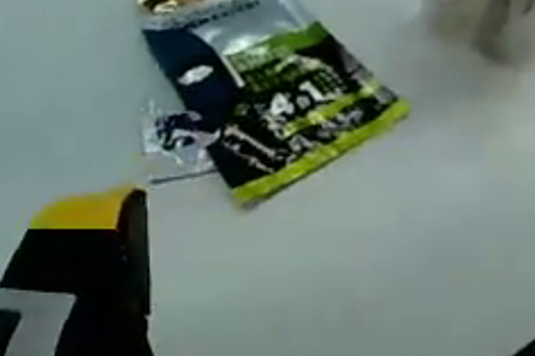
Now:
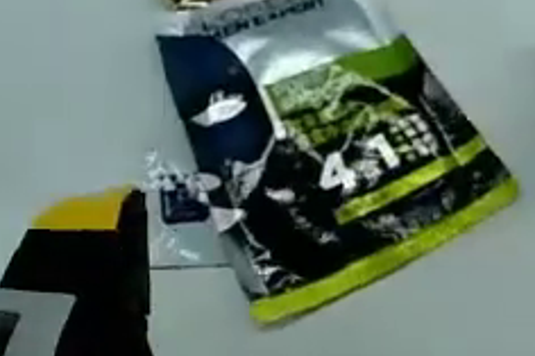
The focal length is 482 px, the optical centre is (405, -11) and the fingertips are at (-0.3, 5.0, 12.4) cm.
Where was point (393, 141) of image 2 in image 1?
[317, 85]
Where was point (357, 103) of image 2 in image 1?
[289, 63]
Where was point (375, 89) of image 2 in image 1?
[301, 55]
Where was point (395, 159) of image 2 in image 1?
[320, 95]
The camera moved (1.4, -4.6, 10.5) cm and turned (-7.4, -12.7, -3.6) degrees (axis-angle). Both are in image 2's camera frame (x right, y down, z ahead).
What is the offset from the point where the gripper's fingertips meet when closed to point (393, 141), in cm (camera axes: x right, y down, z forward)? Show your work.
Match in image 1: (317, 85)
Lens distortion: small
Without the rotation = (317, 85) rotated by (7.4, 12.7, 3.6) degrees = (422, 18)
Shift in y = 18 - 141 = -123 px
Pixels from centre = 18 - (-11) = 29 px
Depth = (focal length × move down - pixels from centre × move ahead) / shift = (482 × (-4.6) - 29 × 10.5) / (-123) = (-2217.2 - 304.5) / (-123) = -2521.7 / (-123) = 20.5 cm
Right of the camera ≈ -0.6 cm
Down from the camera ≈ 6.7 cm
From the fingertips = (right, down, depth) - fingertips = (-0.6, 6.7, 20.5) - (-0.3, 5.0, 12.4) = (-0.3, 1.7, 8.1) cm
Would the fingertips close on that exact spot? no
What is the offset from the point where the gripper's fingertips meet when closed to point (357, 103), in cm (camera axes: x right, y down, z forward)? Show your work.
Match in image 1: (289, 63)
Lens distortion: small
Without the rotation = (289, 63) rotated by (7.4, 12.7, 3.6) degrees = (396, -5)
Shift in y = -5 - 103 = -108 px
Pixels from centre = -5 - (-11) = 6 px
Depth = (focal length × move down - pixels from centre × move ahead) / shift = (482 × (-4.6) - 6 × 10.5) / (-108) = (-2217.2 - 63) / (-108) = -2280.2 / (-108) = 21.1 cm
Right of the camera = (x - centre x) × depth / focal length = (357 - 405) × 21.1 / 482 = -2.1 cm
Down from the camera = (y - centre y) × depth / focal length = (103 - (-11)) × 21.1 / 482 = 5.0 cm
From the fingertips = (right, down, depth) - fingertips = (-2.1, 5.0, 21.1) - (-0.3, 5.0, 12.4) = (-1.8, 0.0, 8.7) cm
Would the fingertips close on that exact spot? no
